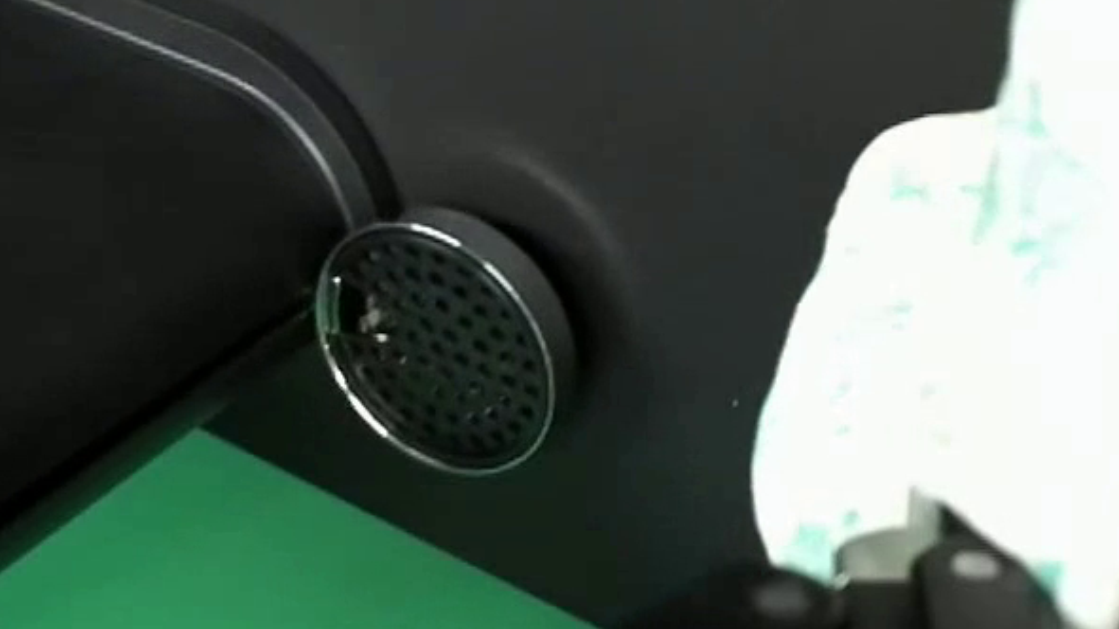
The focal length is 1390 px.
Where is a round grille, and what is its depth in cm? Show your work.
Position in the image: (440, 307)
Endpoints: (371, 226), (524, 457)
Apparent size = sqrt((524 - 371)^2 + (457 - 226)^2) = 277 px
Real size: about 8.8 cm
Depth = focal length * real size / apparent size = 1390 * 8.8 / 277 = 44.2 cm
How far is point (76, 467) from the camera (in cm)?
38.3
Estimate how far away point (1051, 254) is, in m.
0.13
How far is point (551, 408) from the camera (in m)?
0.44
